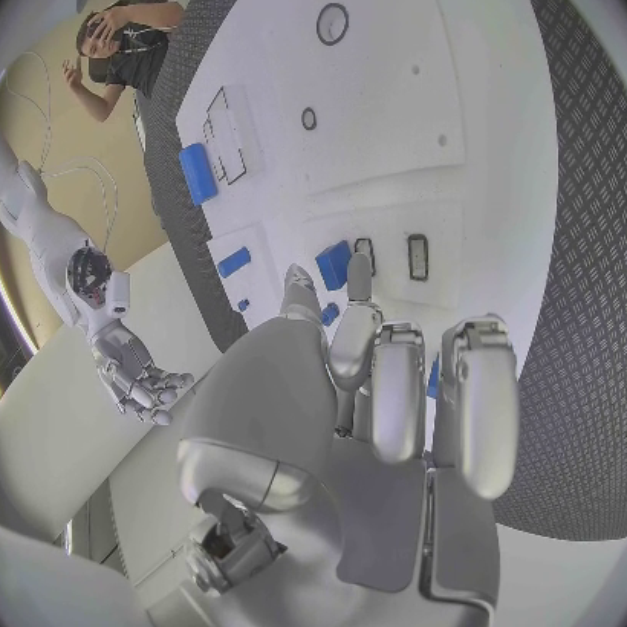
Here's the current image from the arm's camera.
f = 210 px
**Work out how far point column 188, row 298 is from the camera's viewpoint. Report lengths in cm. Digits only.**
136.7

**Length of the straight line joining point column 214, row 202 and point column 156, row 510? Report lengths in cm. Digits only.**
141.1

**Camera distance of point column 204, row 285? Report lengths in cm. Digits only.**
47.3

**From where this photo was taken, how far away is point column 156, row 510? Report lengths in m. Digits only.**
0.789

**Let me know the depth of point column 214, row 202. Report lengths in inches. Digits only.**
9.8

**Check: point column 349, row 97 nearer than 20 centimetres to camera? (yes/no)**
yes

